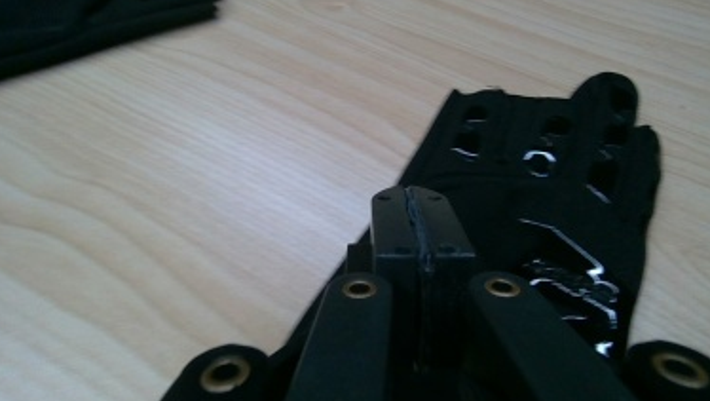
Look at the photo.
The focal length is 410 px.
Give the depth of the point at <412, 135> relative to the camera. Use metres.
0.196 m

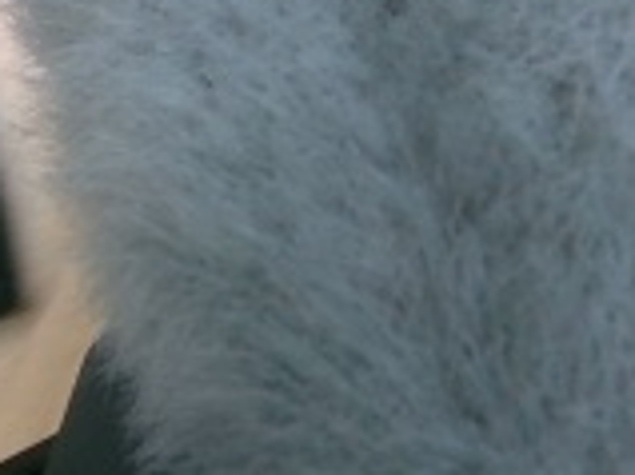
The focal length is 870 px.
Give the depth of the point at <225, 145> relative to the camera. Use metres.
0.061 m

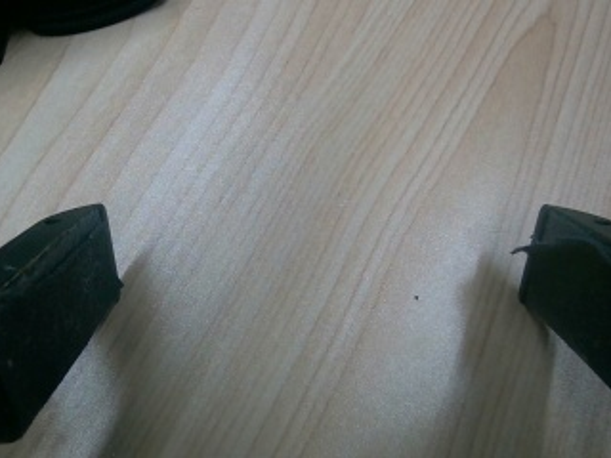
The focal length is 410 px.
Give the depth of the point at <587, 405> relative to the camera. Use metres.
0.087 m

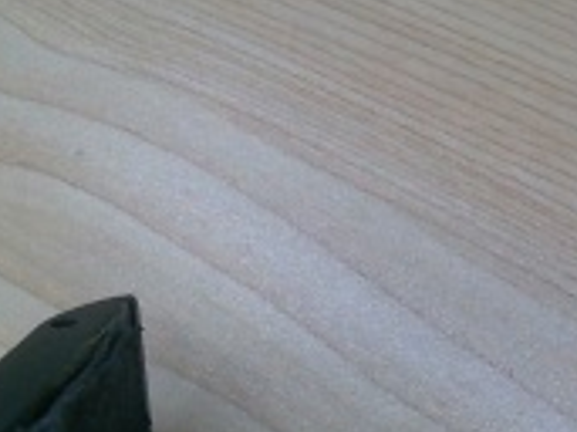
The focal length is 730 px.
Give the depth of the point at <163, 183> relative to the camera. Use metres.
0.128 m

